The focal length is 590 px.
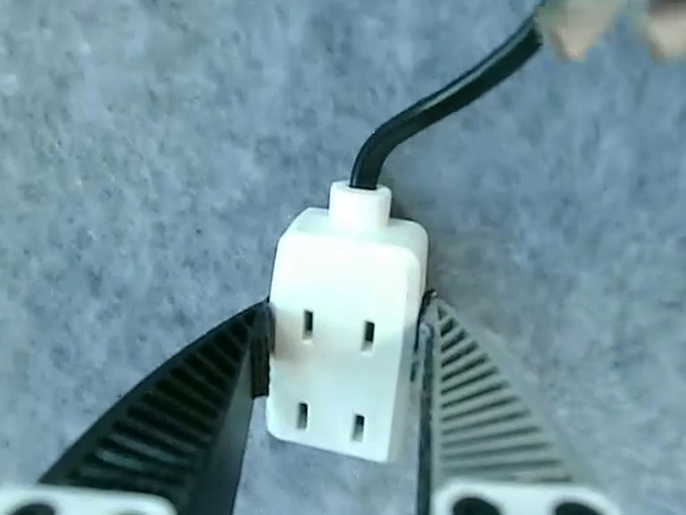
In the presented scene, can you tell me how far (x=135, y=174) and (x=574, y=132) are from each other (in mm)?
96

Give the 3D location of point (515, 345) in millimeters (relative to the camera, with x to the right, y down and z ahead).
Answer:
(40, 20, 142)

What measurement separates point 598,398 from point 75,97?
5.46 inches

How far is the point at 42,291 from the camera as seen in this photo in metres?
0.154

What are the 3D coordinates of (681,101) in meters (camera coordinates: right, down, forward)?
(0.064, -0.030, 0.116)

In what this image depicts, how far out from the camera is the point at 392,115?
4.87 inches

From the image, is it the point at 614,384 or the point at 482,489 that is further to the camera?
the point at 614,384

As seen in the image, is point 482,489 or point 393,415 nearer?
point 482,489

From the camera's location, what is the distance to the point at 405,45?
118mm

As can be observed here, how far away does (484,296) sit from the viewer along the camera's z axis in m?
0.138

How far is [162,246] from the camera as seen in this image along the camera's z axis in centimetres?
14.4

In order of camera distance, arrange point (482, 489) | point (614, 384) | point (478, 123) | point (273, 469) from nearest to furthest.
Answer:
point (482, 489) → point (478, 123) → point (614, 384) → point (273, 469)

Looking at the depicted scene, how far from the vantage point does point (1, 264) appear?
0.501 feet

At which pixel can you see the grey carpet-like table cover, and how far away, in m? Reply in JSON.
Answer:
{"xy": [62, 120], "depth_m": 0.134}

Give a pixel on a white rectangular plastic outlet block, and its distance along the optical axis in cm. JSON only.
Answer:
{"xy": [350, 268], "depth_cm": 11.8}

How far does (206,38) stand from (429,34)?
4.6 cm

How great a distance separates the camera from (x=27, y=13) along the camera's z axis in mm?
126

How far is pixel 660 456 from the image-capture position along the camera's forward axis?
0.486 feet

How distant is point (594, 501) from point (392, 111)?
0.079m
